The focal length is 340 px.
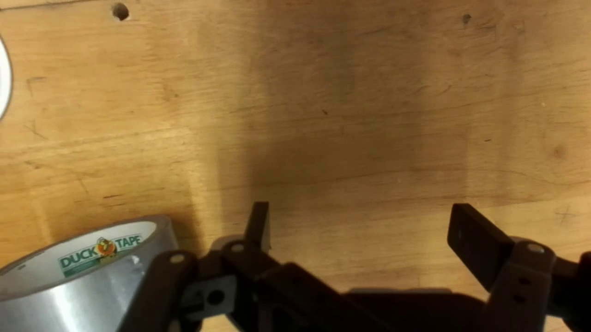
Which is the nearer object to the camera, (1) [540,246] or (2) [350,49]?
(1) [540,246]

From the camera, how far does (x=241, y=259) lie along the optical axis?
10.9 centimetres

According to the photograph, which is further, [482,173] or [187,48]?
[482,173]

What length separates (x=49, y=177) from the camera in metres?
0.212

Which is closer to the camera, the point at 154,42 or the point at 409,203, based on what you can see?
the point at 154,42

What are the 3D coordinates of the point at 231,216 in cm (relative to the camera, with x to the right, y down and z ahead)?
(-4.3, 3.1, 22.1)

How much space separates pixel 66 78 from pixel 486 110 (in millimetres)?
258

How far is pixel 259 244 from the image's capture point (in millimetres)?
124

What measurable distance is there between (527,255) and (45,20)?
262mm

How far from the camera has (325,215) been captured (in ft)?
0.734

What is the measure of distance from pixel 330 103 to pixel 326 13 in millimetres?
53

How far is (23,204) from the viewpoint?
0.215 m

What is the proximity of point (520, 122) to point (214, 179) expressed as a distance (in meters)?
0.199

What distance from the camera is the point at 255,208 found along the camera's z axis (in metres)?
0.147

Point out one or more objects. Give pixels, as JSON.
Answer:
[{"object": "tape", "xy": [88, 295]}]

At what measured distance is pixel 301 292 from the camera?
3.41 inches

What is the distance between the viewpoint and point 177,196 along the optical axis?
0.218 m

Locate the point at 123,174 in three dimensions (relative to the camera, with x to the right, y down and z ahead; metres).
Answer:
(-0.110, 0.004, 0.214)
